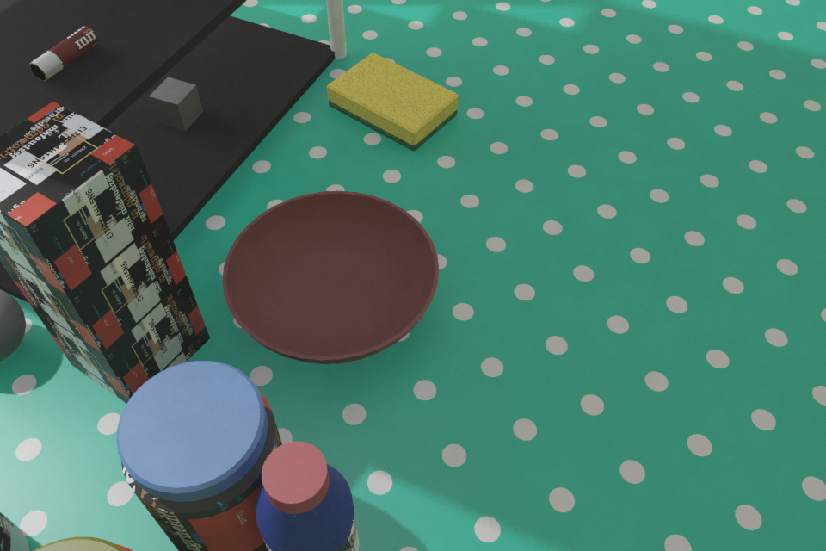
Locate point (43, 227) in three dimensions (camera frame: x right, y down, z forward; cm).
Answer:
(-18.5, -2.4, 36.5)

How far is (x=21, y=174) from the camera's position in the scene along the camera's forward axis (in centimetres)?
37.8

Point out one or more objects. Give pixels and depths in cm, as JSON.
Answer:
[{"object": "bowl", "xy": [330, 276], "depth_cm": 57.6}, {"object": "jar", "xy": [199, 454], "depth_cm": 36.0}]

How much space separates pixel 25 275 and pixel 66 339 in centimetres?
7.0

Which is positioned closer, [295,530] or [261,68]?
[295,530]

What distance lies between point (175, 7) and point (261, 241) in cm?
19.2

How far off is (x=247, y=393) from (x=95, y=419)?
18.3 cm

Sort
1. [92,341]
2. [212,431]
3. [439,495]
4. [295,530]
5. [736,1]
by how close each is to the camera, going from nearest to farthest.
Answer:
1. [295,530]
2. [212,431]
3. [92,341]
4. [439,495]
5. [736,1]

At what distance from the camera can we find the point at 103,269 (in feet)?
1.359

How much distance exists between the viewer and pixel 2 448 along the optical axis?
0.488 meters

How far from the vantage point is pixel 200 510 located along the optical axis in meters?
0.362

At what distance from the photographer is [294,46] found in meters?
0.758

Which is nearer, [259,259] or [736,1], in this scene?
[259,259]

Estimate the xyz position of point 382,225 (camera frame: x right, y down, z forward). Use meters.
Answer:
(-0.024, -0.040, 0.581)

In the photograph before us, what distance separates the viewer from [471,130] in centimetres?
69.2

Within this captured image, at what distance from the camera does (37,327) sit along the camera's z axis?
0.549 metres

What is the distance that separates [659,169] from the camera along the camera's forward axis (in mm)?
662

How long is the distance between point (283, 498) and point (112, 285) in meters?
0.181
